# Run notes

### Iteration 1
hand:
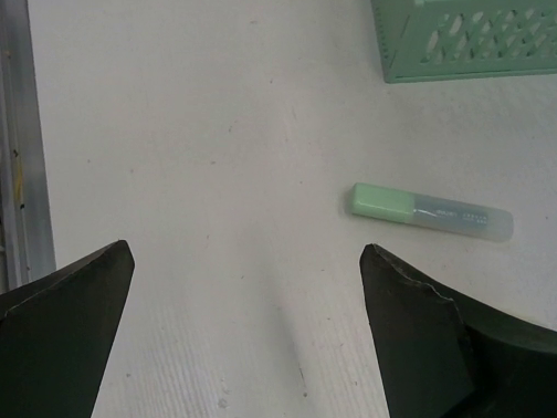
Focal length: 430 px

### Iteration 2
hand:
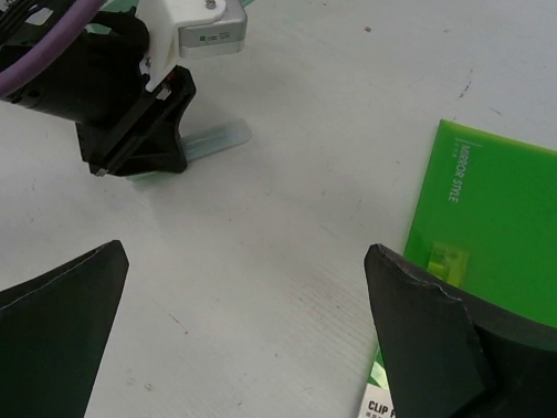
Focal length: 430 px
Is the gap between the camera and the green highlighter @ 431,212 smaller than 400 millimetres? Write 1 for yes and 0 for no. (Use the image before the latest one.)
1
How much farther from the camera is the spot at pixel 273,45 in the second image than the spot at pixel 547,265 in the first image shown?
117 millimetres.
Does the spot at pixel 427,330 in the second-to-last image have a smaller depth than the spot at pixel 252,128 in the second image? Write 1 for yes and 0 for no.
1
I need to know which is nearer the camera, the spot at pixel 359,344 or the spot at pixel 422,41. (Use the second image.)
The spot at pixel 359,344.
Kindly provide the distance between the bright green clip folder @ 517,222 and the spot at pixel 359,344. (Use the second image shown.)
155 millimetres.
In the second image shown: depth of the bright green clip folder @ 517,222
340 millimetres.
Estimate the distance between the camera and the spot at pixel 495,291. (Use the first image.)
311 millimetres.
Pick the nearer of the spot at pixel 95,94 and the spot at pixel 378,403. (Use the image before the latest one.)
The spot at pixel 378,403.
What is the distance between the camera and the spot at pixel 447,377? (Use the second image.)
89 millimetres.
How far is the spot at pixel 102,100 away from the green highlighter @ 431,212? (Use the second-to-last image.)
286 millimetres.
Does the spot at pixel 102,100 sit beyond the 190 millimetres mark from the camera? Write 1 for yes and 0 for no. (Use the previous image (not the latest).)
1
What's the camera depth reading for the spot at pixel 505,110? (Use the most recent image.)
380 millimetres.
